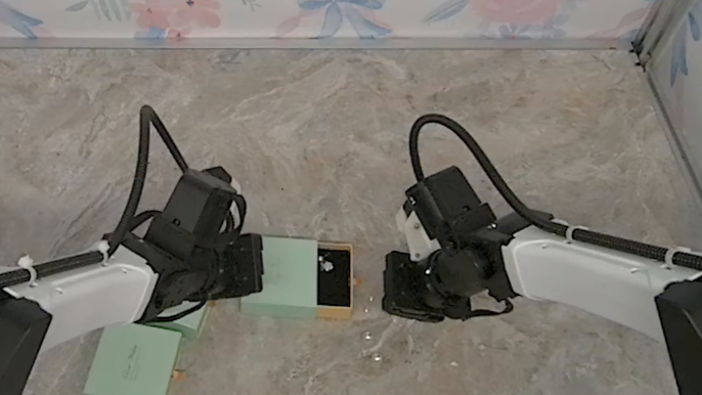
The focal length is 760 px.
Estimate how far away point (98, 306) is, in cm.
60.3
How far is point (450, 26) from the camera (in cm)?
125.6
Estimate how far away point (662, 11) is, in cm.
119.6
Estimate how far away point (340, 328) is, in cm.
93.1
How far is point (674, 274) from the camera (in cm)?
53.8
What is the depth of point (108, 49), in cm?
122.9
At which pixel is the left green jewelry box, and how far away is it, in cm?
(188, 316), 82.6 cm
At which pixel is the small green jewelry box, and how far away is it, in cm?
(131, 368), 86.5 cm
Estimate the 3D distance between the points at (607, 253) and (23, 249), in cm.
70.4
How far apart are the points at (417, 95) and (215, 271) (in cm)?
51.2
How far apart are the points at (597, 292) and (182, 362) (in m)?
0.489
